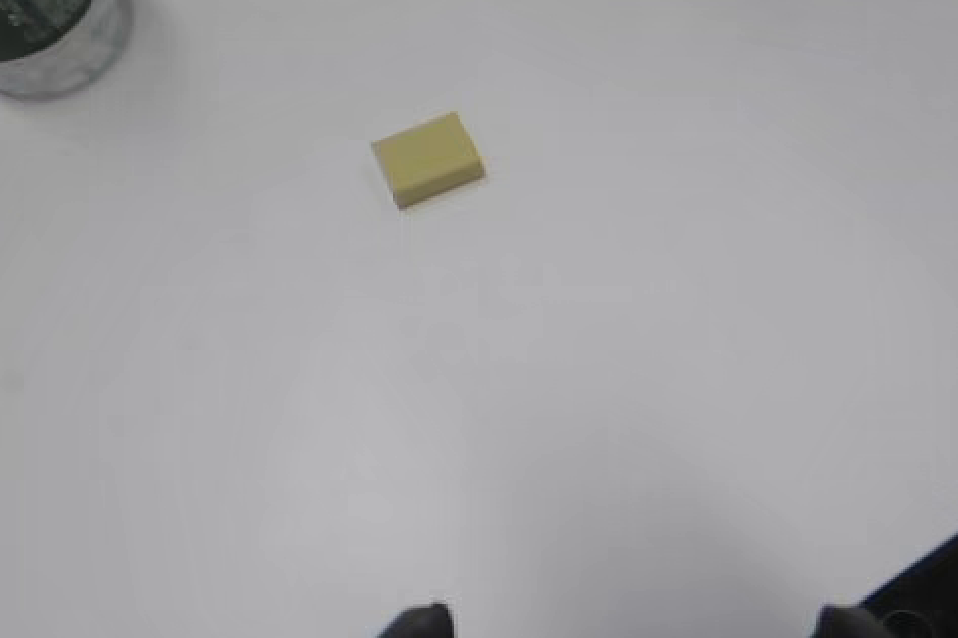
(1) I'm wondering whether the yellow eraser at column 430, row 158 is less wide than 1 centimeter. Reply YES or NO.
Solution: NO
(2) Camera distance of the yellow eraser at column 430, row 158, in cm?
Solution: 33.6 centimeters
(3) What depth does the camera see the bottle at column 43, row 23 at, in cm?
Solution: 32.2 centimeters
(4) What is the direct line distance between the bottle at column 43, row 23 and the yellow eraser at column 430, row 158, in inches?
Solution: 5.0 inches
